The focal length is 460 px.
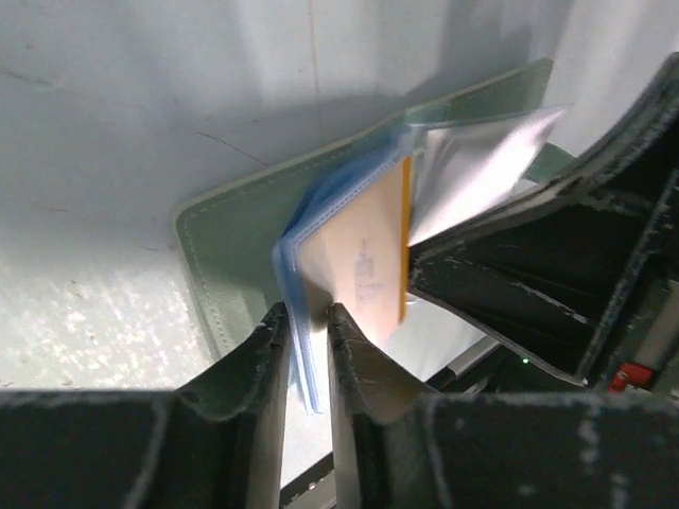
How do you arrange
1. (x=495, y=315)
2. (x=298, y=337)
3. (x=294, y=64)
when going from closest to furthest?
1. (x=294, y=64)
2. (x=298, y=337)
3. (x=495, y=315)

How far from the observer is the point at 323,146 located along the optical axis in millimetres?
141

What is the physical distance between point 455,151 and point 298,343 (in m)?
0.097

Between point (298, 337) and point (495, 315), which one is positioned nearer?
point (298, 337)

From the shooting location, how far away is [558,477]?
3.1 cm

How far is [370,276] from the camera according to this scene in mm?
163

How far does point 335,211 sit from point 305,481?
209 mm

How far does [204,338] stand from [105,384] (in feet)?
0.108

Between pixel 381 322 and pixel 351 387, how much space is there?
0.345ft

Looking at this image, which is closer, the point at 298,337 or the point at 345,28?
the point at 345,28

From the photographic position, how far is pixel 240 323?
160 mm

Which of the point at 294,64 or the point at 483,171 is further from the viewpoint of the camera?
the point at 483,171

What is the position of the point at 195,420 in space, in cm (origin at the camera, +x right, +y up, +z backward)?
(-1.3, -1.5, -4.0)

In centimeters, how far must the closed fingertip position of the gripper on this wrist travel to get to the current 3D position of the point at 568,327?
8.8

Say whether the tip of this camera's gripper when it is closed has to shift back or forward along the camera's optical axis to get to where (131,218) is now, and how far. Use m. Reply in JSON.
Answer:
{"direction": "back", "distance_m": 0.037}

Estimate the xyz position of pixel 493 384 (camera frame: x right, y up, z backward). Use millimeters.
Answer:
(123, -104, -373)

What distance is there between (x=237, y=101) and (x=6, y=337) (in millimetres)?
82

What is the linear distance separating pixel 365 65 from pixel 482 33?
2.08 inches

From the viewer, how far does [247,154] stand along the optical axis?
12.4 centimetres

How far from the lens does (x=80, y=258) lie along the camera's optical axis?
10.8 centimetres

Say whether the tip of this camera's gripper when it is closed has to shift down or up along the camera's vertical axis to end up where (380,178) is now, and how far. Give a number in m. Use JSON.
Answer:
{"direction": "up", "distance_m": 0.043}

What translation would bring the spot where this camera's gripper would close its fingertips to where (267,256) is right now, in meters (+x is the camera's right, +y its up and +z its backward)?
(-0.014, 0.019, -0.001)

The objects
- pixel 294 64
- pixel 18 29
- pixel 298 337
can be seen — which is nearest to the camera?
pixel 18 29

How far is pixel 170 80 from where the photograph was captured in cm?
10.0

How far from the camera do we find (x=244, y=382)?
82 mm

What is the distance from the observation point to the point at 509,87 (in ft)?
0.618

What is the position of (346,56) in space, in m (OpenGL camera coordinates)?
(0.002, 0.056, -0.128)
